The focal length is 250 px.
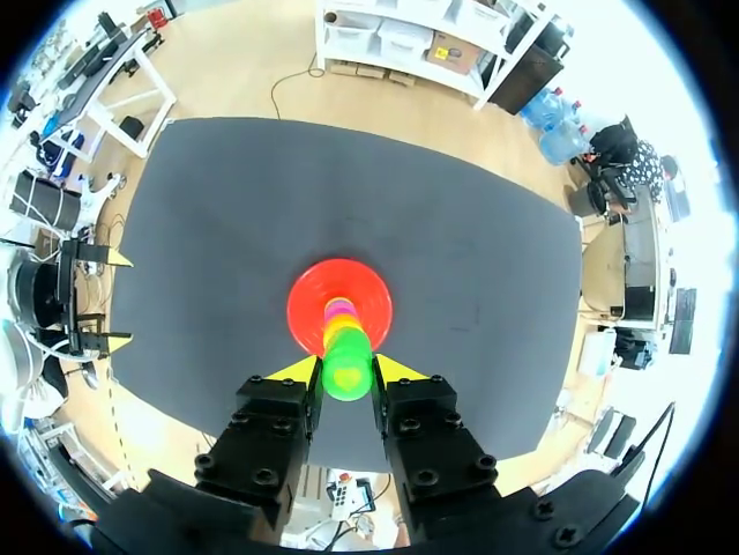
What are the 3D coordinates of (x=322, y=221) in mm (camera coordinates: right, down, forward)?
(-56, -83, 409)

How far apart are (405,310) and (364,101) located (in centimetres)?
132.3

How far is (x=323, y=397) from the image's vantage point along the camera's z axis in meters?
0.387

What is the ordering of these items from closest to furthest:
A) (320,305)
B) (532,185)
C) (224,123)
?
(320,305) < (224,123) < (532,185)

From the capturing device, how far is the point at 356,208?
41.6 cm

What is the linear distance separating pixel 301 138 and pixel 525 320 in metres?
0.599

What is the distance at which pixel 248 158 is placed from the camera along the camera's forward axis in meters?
0.407

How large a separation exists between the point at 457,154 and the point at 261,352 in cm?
134.8

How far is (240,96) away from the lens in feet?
3.831

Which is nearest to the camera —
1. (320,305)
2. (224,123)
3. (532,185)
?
(320,305)

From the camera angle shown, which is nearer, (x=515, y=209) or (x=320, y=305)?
(x=320, y=305)

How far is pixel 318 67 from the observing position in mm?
1210

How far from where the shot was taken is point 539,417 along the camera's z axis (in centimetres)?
42.1

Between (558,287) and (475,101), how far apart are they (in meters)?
1.471

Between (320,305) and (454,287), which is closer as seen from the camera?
(320,305)

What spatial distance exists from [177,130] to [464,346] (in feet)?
2.615

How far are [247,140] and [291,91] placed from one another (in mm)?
1158

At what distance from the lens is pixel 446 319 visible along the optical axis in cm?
41.3

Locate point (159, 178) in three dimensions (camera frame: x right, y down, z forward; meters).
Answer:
(-0.438, -0.205, 0.387)

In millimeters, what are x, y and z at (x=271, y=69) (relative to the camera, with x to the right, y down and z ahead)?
(-582, -1393, 1198)

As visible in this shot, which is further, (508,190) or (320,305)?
(508,190)

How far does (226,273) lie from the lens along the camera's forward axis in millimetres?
389

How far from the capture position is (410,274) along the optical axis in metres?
0.415
